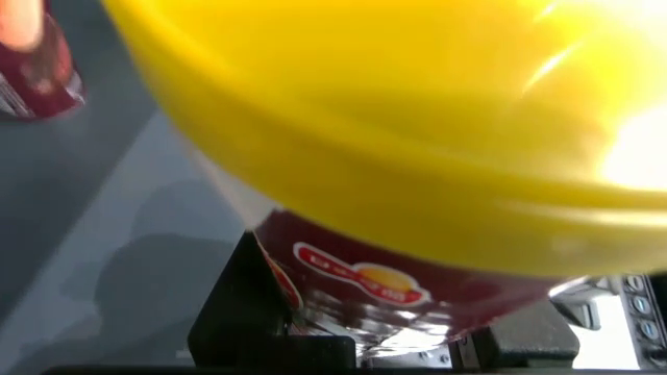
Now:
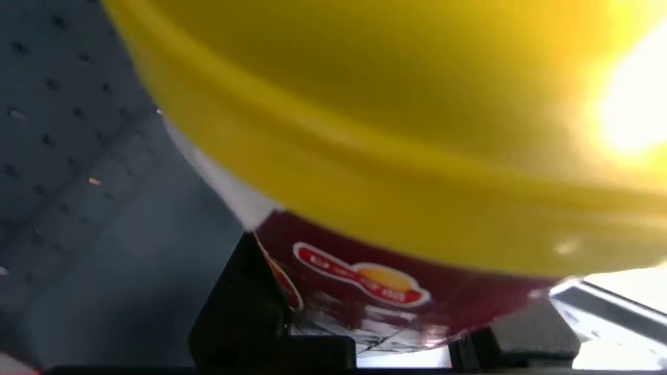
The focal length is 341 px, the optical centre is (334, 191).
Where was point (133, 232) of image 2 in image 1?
out of view
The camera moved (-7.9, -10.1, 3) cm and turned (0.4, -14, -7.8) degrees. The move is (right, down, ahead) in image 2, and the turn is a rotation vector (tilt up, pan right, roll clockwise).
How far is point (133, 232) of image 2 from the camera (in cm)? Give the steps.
Same point in image 1: out of view, so can't triangulate
Estimated depth ≈ 25.4 cm
